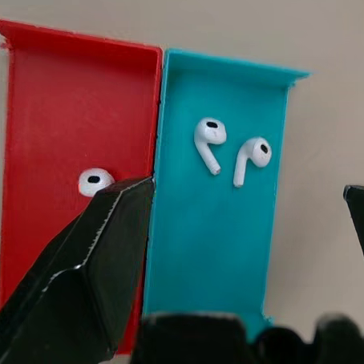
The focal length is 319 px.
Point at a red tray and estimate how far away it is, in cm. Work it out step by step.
Pixel: (66, 116)
Opposite edges: (4, 163), (153, 155)
Span in the image = √((153 − 4)² + (163 − 155)²) = 149 px
Real span ≈ 7.3 cm
Distance = focal length × real span / span in the image = 319 × 7.3 / 149 = 15.6 cm
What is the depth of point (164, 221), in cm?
17.1
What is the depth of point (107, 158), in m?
0.17
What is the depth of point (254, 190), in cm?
18.2
